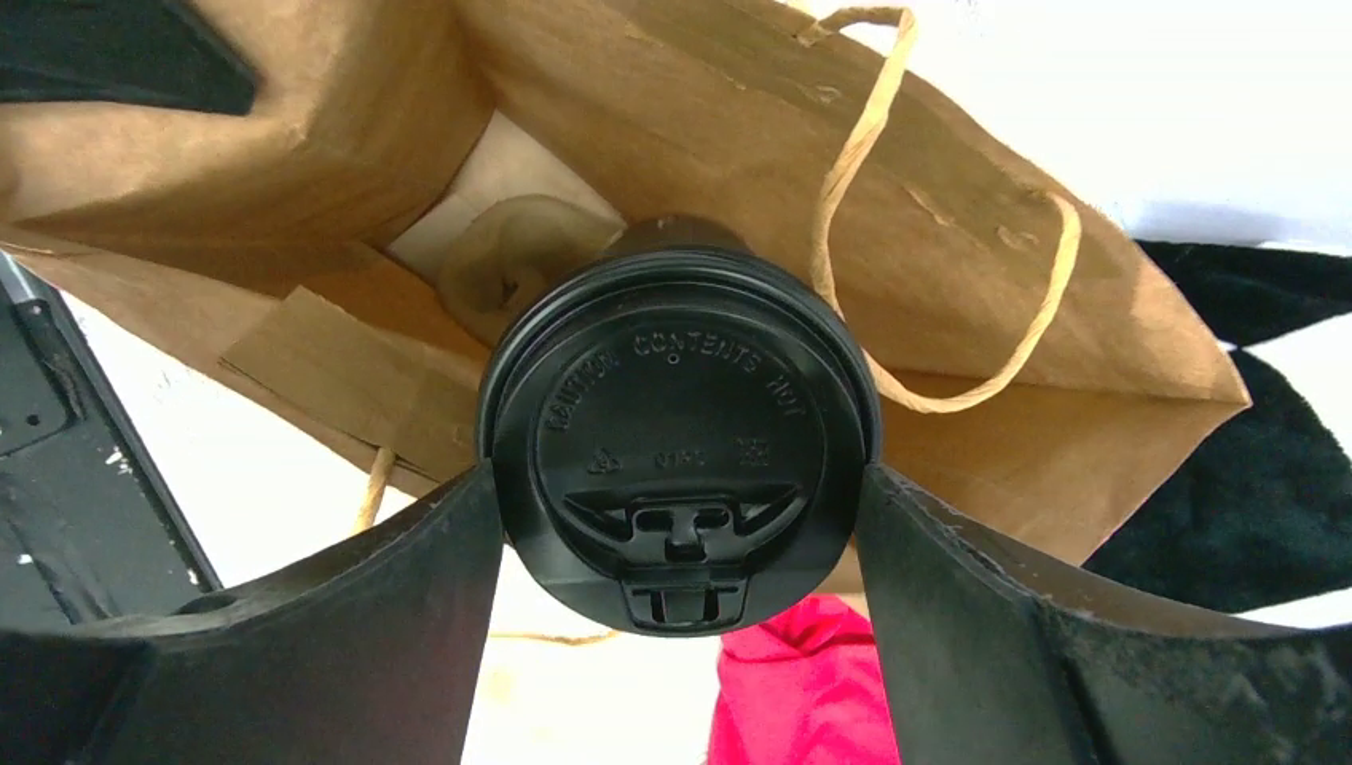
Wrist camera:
Looking at the picture, what's the actual width of the black lid? Use centimetres.
8.1 centimetres
which of the black lid and the brown paper bag does the camera see from farther away
The brown paper bag
